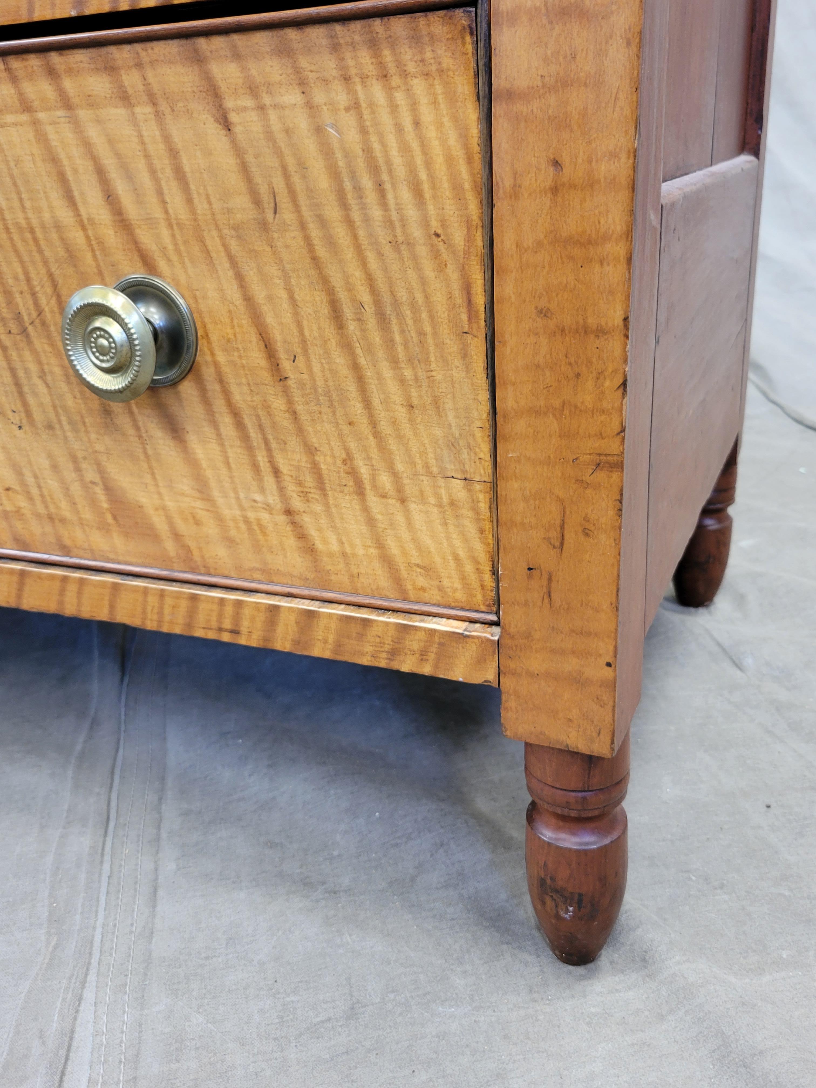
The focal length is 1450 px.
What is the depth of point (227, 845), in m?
0.871
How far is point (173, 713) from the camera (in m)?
1.023
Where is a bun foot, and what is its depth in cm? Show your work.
Position in the image: (577, 847)
Endpoints: (574, 752), (577, 963)
Apparent span = √((577 − 574)² + (963 − 752)²) = 211 px
Real span ≈ 11.0 cm
Distance from the camera = focal length × real span ÷ apparent span = 1450 × 11.0 ÷ 211 = 75.6 cm
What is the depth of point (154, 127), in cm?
67.8
